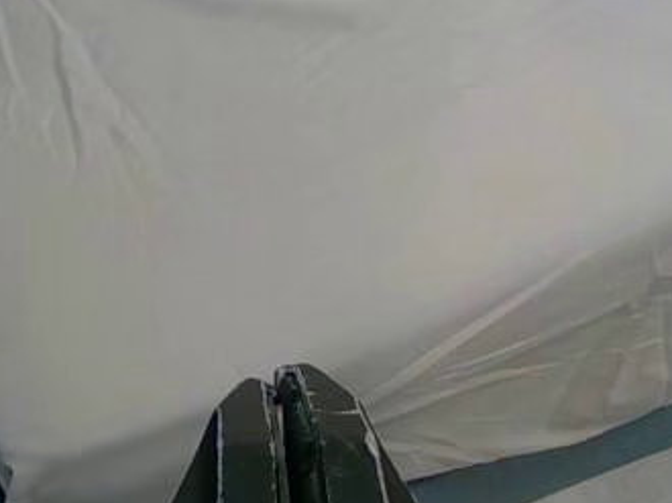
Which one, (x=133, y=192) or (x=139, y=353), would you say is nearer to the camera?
(x=139, y=353)

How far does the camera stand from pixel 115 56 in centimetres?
66.8

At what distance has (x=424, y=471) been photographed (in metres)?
0.605

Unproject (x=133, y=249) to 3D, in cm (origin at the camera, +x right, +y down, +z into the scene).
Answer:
(-13.9, -0.1, 55.2)

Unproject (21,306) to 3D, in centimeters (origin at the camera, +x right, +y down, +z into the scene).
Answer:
(-21.7, 3.8, 54.3)

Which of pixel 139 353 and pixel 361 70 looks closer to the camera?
pixel 139 353

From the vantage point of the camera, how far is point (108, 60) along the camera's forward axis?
66.7cm

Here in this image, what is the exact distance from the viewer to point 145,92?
63.5cm

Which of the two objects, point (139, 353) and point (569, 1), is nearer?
point (139, 353)

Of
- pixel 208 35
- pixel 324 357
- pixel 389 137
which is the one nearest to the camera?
pixel 324 357

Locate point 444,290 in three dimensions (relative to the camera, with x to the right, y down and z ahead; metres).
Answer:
(0.062, 0.024, 0.492)

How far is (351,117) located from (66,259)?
221mm

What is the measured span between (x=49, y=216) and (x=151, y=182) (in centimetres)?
8.0

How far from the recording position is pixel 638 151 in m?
0.513

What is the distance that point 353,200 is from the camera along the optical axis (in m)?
0.538

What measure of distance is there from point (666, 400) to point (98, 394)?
1.326 feet

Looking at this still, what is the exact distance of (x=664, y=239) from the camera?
1.636 ft

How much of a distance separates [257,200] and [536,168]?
6.93 inches

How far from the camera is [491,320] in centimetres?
49.5

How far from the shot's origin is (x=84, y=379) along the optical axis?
1.651 feet

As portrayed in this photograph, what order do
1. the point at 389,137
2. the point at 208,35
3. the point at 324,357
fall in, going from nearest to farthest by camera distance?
the point at 324,357, the point at 389,137, the point at 208,35

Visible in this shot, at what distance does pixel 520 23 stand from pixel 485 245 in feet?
0.580

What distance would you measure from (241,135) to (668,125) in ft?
0.888
